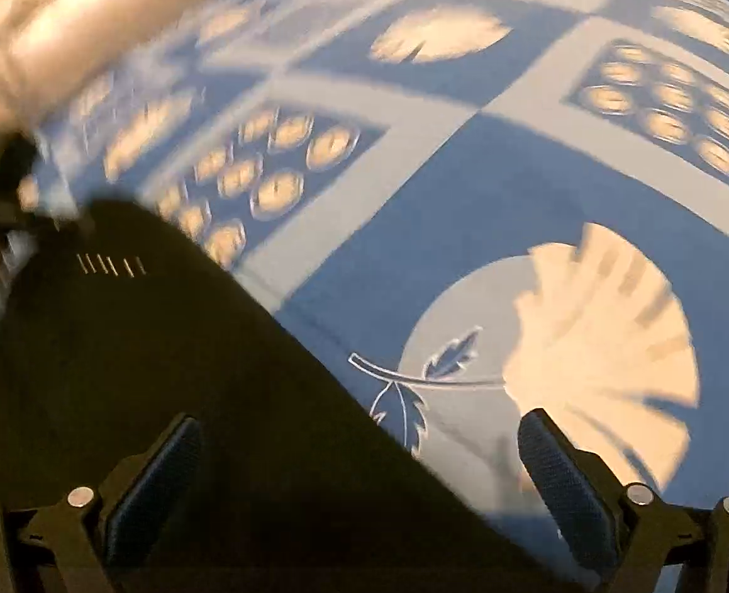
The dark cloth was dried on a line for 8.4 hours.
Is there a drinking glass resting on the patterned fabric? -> No, there is not.
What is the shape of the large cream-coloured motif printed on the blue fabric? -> The large cream-coloured motif is shaped like a fan with a notched edge.
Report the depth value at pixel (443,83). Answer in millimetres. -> 270
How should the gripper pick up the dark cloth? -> It should pinch a fold of the cloth gently and lift it slowly to avoid snagging the fabric beneath.
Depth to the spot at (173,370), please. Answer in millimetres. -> 184
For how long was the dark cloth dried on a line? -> The dark cloth was dried on a line for 8.4 hours.
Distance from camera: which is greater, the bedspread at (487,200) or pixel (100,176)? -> pixel (100,176)
